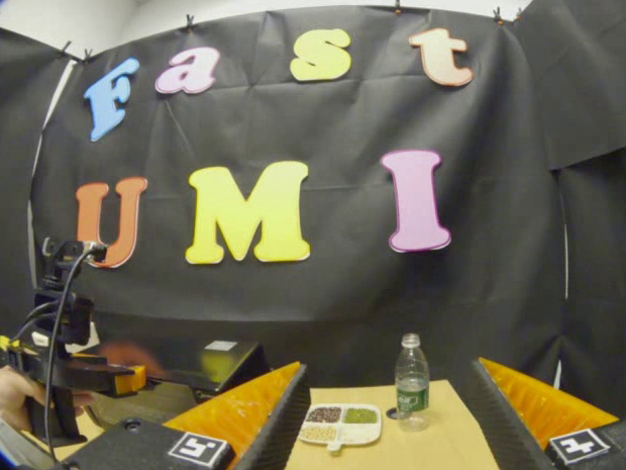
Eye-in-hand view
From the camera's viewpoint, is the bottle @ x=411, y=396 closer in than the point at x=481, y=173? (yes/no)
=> Yes
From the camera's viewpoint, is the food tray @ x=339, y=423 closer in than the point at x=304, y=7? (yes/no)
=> Yes
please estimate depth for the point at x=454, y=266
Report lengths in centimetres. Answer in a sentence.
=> Measured from the camera, the point at x=454, y=266 is 80.7 cm away.
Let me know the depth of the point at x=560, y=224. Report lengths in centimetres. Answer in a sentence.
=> In camera coordinates, the point at x=560, y=224 has a depth of 72.6 cm.
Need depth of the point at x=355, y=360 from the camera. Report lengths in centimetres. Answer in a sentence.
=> From the lens, the point at x=355, y=360 is about 81.8 cm away.
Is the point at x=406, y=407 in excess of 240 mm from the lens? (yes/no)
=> Yes
